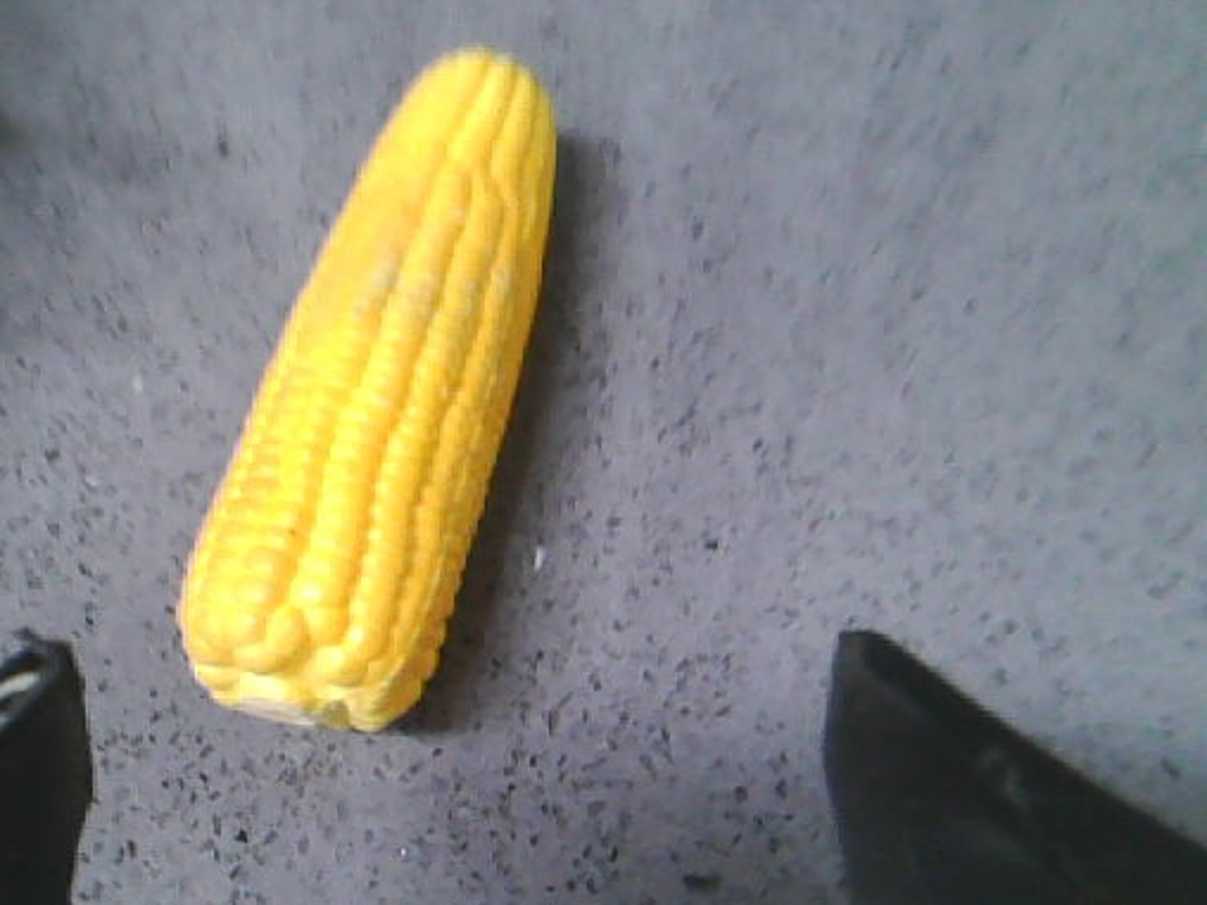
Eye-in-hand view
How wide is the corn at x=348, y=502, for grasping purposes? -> approx. 4.6 centimeters
